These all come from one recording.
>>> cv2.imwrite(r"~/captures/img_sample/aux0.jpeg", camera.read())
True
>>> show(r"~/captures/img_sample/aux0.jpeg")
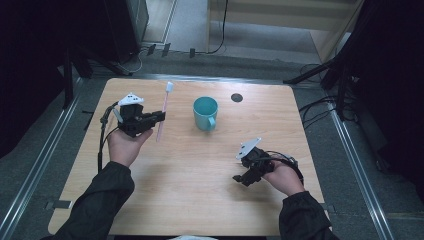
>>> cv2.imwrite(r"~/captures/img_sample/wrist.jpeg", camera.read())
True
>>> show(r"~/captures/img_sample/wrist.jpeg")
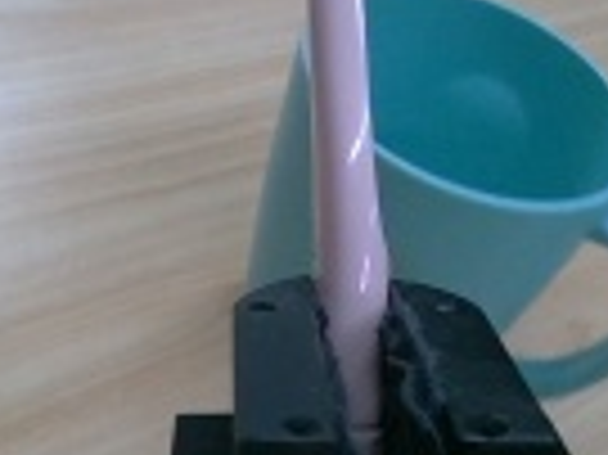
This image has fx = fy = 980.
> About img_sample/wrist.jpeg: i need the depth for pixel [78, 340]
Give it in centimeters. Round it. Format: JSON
{"result_cm": 29}
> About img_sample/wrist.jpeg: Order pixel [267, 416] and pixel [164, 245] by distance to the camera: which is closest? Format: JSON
{"result": "pixel [267, 416]"}
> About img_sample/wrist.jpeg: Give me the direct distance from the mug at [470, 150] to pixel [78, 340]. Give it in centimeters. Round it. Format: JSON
{"result_cm": 13}
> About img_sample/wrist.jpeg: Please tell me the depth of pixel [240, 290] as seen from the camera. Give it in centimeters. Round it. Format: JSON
{"result_cm": 32}
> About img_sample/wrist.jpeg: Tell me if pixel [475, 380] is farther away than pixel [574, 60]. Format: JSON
{"result": false}
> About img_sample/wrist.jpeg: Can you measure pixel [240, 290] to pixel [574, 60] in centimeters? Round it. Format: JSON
{"result_cm": 12}
